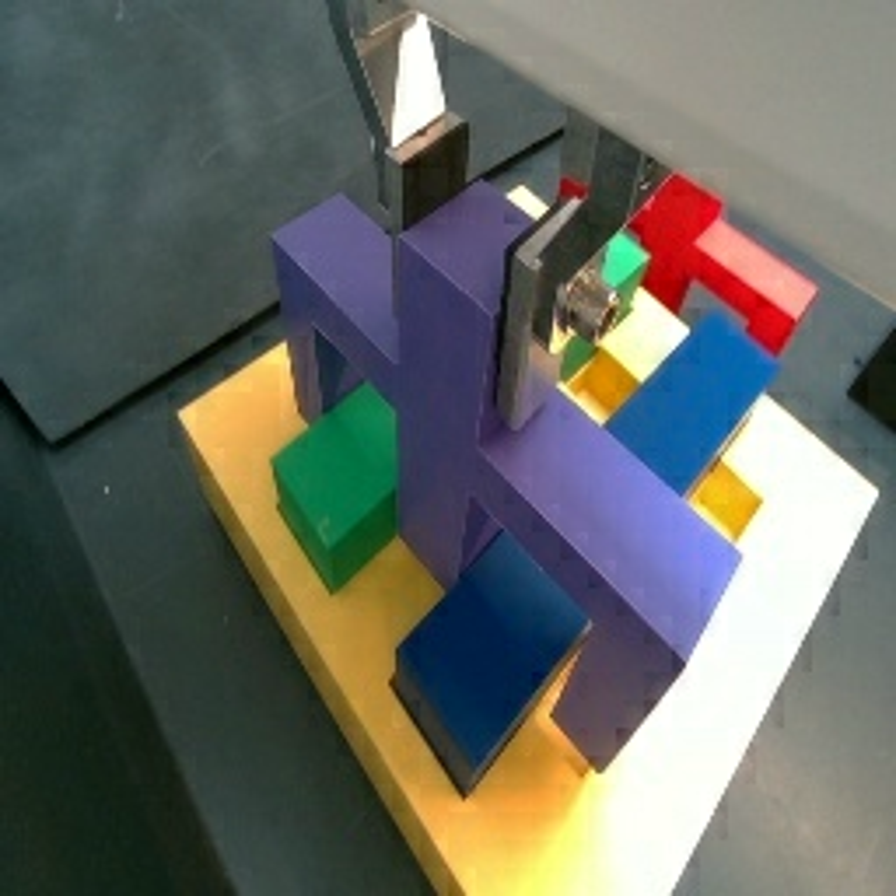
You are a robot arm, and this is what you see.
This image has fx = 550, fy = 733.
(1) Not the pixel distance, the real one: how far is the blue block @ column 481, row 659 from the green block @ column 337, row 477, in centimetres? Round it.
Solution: 7
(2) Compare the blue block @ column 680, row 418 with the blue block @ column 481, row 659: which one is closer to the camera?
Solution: blue block @ column 481, row 659
